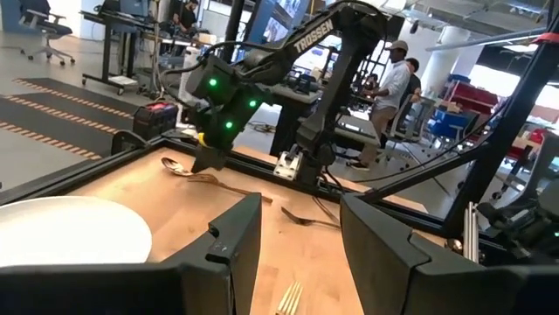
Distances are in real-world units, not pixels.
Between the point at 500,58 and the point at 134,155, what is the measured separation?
562.3cm

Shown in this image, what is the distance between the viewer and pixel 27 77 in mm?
3521

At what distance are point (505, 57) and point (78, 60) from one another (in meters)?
6.773

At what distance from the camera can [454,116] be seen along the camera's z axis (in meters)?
3.790

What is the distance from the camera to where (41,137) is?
7.476ft

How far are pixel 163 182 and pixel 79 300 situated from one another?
56.5 cm

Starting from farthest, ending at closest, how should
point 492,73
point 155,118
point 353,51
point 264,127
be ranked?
point 492,73 → point 264,127 → point 155,118 → point 353,51

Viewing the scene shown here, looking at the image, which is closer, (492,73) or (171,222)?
(171,222)

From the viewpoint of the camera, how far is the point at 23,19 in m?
4.298

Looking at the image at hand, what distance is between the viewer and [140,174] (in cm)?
56.2

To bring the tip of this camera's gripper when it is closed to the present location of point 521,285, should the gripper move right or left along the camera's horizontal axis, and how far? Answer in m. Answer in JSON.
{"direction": "right", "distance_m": 0.022}

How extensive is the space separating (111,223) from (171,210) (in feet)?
0.335

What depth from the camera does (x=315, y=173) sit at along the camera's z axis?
681 mm

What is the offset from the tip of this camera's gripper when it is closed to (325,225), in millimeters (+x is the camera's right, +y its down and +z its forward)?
(79, 113, 469)

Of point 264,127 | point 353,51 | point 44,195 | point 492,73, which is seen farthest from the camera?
point 492,73

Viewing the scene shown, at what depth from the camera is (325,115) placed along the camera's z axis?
635 millimetres

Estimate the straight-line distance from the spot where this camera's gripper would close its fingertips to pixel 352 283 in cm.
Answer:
38.4

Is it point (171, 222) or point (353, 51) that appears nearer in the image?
point (171, 222)

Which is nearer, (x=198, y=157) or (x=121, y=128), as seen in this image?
(x=198, y=157)

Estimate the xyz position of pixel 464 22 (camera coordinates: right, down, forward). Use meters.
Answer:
(2.786, -2.109, 4.277)

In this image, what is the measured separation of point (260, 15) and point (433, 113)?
3555 mm

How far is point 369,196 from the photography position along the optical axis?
0.679 metres

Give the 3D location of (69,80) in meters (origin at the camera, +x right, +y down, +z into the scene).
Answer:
(-2.948, -1.101, 3.880)

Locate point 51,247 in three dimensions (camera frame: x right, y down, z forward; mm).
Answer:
(-277, 104, 336)

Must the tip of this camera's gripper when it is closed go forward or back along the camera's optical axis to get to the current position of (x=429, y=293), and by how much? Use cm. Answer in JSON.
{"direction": "back", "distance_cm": 5.3}

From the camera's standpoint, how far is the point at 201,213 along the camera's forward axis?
1.633 ft

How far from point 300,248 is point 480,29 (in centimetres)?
524.2
